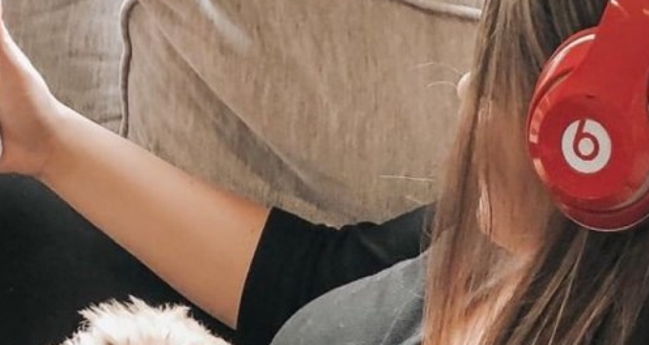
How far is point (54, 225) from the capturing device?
1.20 metres

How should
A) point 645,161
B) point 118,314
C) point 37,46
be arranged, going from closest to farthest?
1. point 645,161
2. point 118,314
3. point 37,46

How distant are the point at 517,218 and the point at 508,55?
0.33ft

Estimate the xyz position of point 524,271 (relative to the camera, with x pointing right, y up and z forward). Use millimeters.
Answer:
(116, -58, 709)

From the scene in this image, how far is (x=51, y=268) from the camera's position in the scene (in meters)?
1.18

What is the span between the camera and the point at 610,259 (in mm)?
673

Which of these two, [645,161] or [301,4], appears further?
[301,4]

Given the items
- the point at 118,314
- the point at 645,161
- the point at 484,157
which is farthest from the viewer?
the point at 118,314

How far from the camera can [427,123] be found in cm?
108

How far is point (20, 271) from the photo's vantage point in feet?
3.85

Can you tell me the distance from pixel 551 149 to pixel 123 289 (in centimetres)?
63

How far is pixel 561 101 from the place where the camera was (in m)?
0.62

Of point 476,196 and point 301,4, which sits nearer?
point 476,196

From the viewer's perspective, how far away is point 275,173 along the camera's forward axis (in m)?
1.19

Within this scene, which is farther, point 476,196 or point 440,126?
point 440,126

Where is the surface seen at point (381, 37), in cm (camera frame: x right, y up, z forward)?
(5, 12, 109)

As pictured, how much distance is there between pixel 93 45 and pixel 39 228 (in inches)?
10.5

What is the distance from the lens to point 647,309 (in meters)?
0.67

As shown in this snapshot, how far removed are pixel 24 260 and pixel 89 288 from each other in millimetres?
72

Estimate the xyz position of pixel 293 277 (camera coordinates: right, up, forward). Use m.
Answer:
(-0.03, -0.10, 1.12)

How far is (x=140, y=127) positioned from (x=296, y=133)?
0.21 meters

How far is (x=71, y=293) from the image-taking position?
3.82 feet

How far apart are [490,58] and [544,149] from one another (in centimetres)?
8
